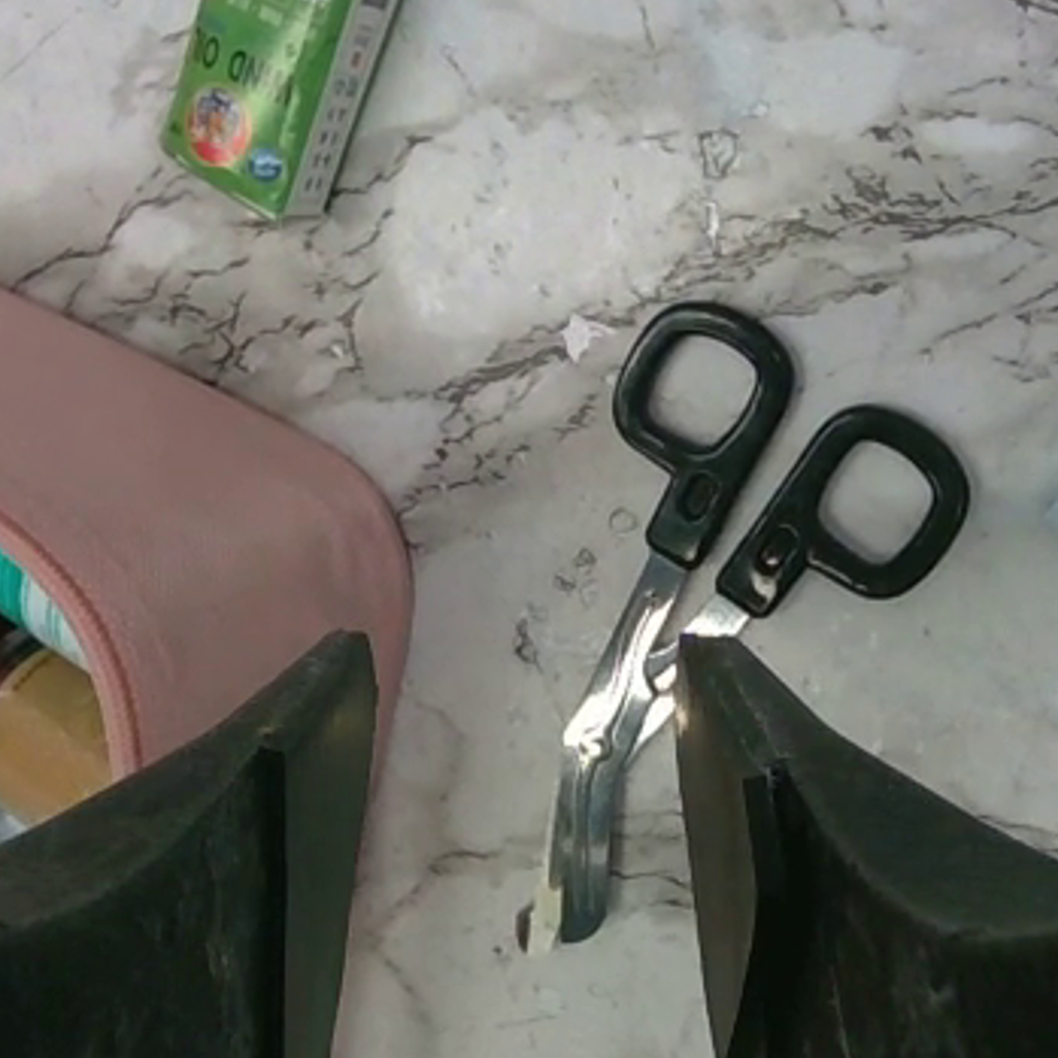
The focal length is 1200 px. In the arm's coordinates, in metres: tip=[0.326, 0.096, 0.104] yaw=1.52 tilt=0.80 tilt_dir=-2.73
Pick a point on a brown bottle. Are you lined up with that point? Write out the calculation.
Brown bottle: pixel (22, 710)
Where the gripper would land, going straight down: (720, 530)
Offset right in the picture ≈ -0.136 m
Offset up in the picture ≈ -0.041 m
Picture right, in the arm's axes = (cos(yaw), sin(yaw)) = (cos(1.52), sin(1.52)) = (0.051, 0.999)
Picture up, in the arm's axes = (-sin(yaw), cos(yaw)) = (-0.999, 0.051)
Move = offset right × picture right + offset up × picture up = -0.136 × (0.051, 0.999) + (-0.041) × (-0.999, 0.051) = (0.034, -0.138) m
New position = tip + move = (0.326, 0.096) + (0.034, -0.138) = (0.360, -0.042) m
Length of the move = √(0.034² + (-0.138)²) = 0.142 m
Lined up (within 0.02 m)? 0.142 ≥ 0.02, so no
